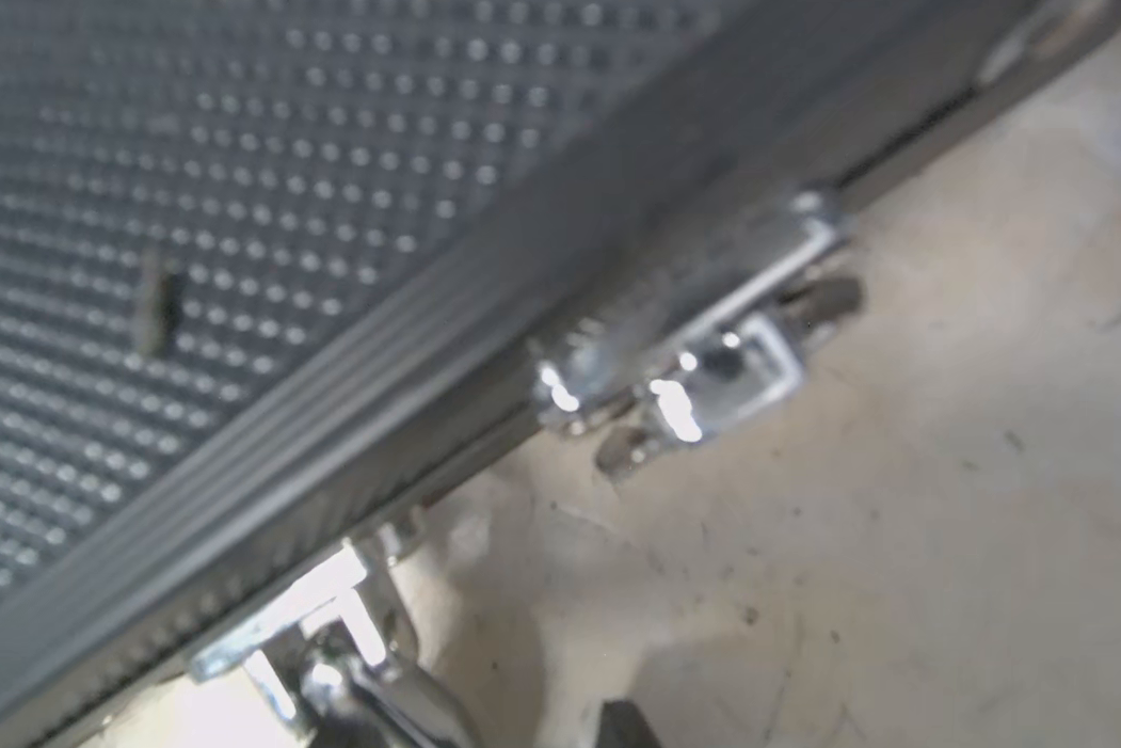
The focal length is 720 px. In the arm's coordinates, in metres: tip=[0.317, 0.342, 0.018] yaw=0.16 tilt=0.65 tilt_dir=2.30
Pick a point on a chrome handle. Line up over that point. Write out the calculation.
Chrome handle: at (429, 741)
Spot straight below the gripper: (509, 687)
Offset right in the image ≈ -0.009 m
Offset up in the image ≈ -0.005 m
Image right, in the arm's axes = (cos(yaw), sin(yaw)) = (cos(0.16), sin(0.16)) = (0.987, 0.159)
Image up, in the arm's axes = (-sin(yaw), cos(yaw)) = (-0.159, 0.987)
Move = offset right × image right + offset up × image up = -0.009 × (0.987, 0.159) + (-0.005) × (-0.159, 0.987) = (-0.008, -0.006) m
New position = tip + move = (0.317, 0.342) + (-0.008, -0.006) = (0.309, 0.336) m
Distance to move = √((-0.008)² + (-0.006)²) = 0.010 m
Lined up before moving (within 0.02 m)? 0.010 < 0.02, so yes
